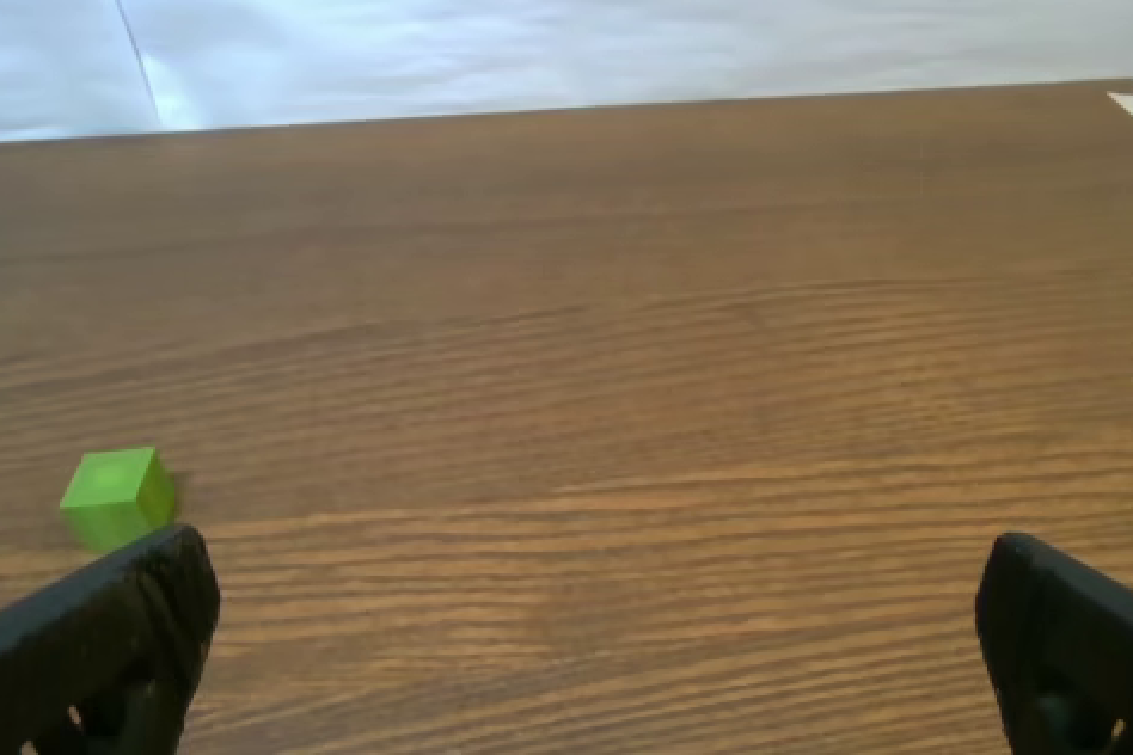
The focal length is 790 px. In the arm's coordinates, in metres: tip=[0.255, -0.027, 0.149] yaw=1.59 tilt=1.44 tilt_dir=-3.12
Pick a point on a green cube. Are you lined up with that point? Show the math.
Green cube: at (120, 495)
Where the gripper would land if lowered vertically: below the picture
Error right in the picture ≈ -0.178 m
Error up in the picture ≈ 0.131 m
Picture right, in the arm's axes = (cos(yaw), sin(yaw)) = (cos(1.59), sin(1.59)) = (-0.019, 1.000)
Picture up, in the arm's axes = (-sin(yaw), cos(yaw)) = (-1.000, -0.019)
Move = error right × picture right + error up × picture up = -0.178 × (-0.019, 1.000) + 0.131 × (-1.000, -0.019) = (-0.128, -0.180) m
Goal = tip + move = (0.255, -0.027) + (-0.128, -0.180) = (0.127, -0.207) m
Distance to move = √((-0.128)² + (-0.180)²) = 0.221 m
Lined up (within 0.02 m)? 0.221 ≥ 0.02, so no
